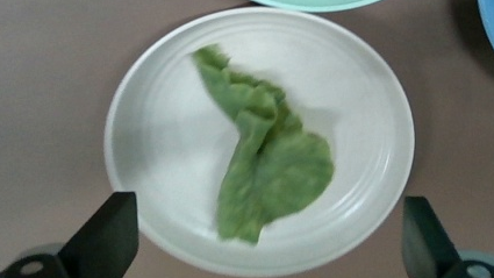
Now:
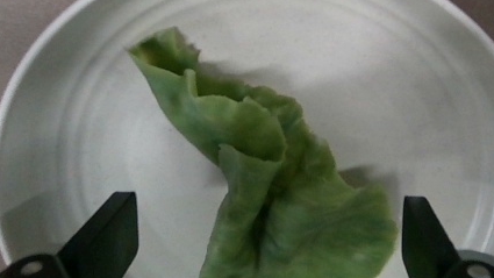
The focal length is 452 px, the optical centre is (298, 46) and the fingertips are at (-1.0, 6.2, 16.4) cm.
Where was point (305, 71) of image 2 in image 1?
[289, 72]
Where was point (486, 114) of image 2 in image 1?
[386, 104]
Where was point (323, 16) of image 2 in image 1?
[302, 44]
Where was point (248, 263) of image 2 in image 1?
[248, 179]
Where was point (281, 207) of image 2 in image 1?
[270, 147]
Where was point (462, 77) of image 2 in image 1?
[374, 84]
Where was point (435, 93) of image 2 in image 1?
[360, 90]
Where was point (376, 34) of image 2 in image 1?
[330, 56]
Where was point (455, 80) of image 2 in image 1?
[371, 85]
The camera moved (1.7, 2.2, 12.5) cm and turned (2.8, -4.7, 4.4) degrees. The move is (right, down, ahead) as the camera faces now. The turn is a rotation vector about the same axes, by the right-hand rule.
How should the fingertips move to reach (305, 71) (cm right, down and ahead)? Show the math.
Same point in image 1: (289, 72)
Lens distortion: small
Corrected for the turn = (289, 72) rotated by (-2.8, 4.7, -4.4) degrees = (329, 93)
Disparity in x = 329 − 305 = 24 px
Pixels from centre = 329 − 298 = 31 px
Depth = (focal length × move right − pixels from centre × move ahead) ÷ disparity = (452 × 1.7 − 31 × 12.5) ÷ 24 = (768.4 − 387.5) ÷ 24 = 380.9 ÷ 24 = 15.9 cm
Right of the camera = (x − centre x) × depth ÷ focal length = (305 − 298) × 15.9 ÷ 452 = 0.2 cm
Down from the camera = (y − centre y) × depth ÷ focal length = (71 − 46) × 15.9 ÷ 452 = 0.9 cm
From the fingertips = (right, down, depth) − fingertips = (0.2, 0.9, 15.9) − (-1.0, 6.2, 16.4) = (1.2, -5.3, -0.5) cm
Between the fingers? no
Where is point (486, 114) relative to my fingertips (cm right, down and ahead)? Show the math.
Same point in image 1: (386, 104)
Lens distortion: small
Corrected for the turn = (386, 104) rotated by (-2.8, 4.7, -4.4) degrees = (431, 119)
Disparity in x = 431 − 486 = -55 px
Pixels from centre = 431 − 298 = 133 px
Depth = (focal length × move right − pixels from centre × move ahead) ÷ disparity = (452 × 1.7 − 133 × 12.5) ÷ (-55) = (768.4 − 1662.5) ÷ (-55) = -894.1 ÷ (-55) = 16.3 cm
Right of the camera = (x − centre x) × depth ÷ focal length = (486 − 298) × 16.3 ÷ 452 = 6.8 cm
Down from the camera = (y − centre y) × depth ÷ focal length = (114 − 46) × 16.3 ÷ 452 = 2.5 cm
From the fingertips = (right, down, depth) − fingertips = (6.8, 2.5, 16.3) − (-1.0, 6.2, 16.4) = (7.8, -3.7, -0.1) cm
Between the fingers? no
